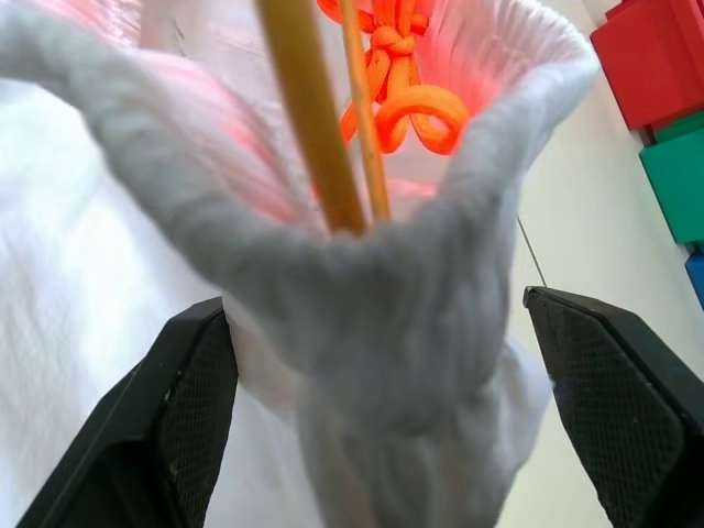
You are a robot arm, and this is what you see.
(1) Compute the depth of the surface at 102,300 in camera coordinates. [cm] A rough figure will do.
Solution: 15 centimetres
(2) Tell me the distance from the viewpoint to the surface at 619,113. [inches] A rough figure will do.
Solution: 17 inches
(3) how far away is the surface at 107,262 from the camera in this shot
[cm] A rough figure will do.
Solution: 15 centimetres
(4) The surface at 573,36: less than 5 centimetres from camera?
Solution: No
